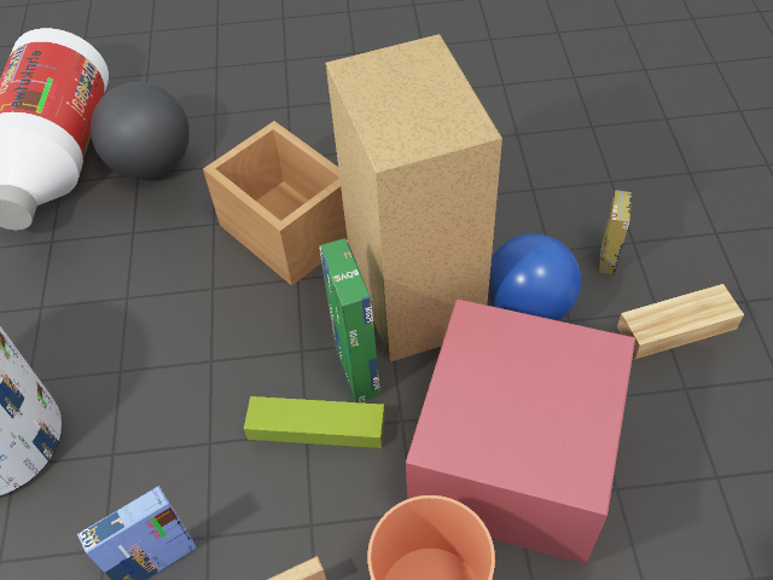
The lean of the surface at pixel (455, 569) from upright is 90 degrees.
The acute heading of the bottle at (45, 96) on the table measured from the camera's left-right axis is 89 degrees.
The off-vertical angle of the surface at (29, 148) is 44 degrees.
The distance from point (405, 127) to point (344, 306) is 92 millimeters.
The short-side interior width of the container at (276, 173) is 49 millimeters.
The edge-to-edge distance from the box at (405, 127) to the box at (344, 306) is 13 millimeters.
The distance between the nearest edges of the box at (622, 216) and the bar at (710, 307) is 37 millimeters.
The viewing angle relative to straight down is 36 degrees.
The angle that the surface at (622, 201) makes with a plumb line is 90 degrees.
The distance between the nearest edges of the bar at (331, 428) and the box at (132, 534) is 61 millimeters.
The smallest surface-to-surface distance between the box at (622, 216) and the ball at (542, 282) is 26 millimeters.
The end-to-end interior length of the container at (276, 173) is 64 millimeters.
